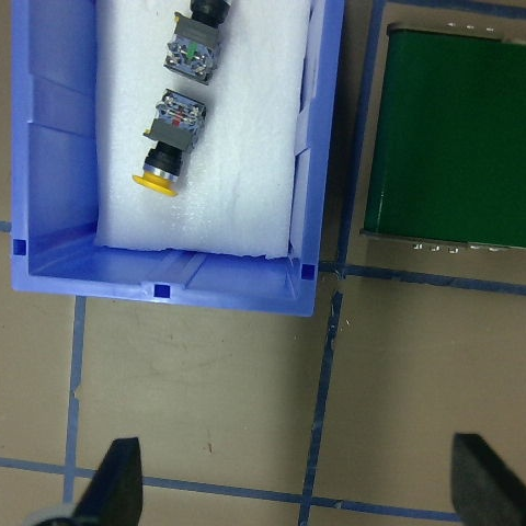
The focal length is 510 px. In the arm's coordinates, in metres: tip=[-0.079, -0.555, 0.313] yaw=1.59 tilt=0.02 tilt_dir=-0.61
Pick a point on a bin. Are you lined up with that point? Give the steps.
Bin: at (53, 166)
Spot straight below the gripper: (276, 317)
Offset right in the picture ≈ -0.155 m
Offset up in the picture ≈ 0.104 m
Picture right, in the arm's axes = (cos(yaw), sin(yaw)) = (cos(1.59), sin(1.59)) = (-0.019, 1.000)
Picture up, in the arm's axes = (-sin(yaw), cos(yaw)) = (-1.000, -0.019)
Move = offset right × picture right + offset up × picture up = -0.155 × (-0.019, 1.000) + 0.104 × (-1.000, -0.019) = (-0.101, -0.157) m
New position = tip + move = (-0.079, -0.555) + (-0.101, -0.157) = (-0.180, -0.712) m
Distance to move = √((-0.101)² + (-0.157)²) = 0.187 m
Lined up (within 0.02 m)? 0.187 ≥ 0.02, so no
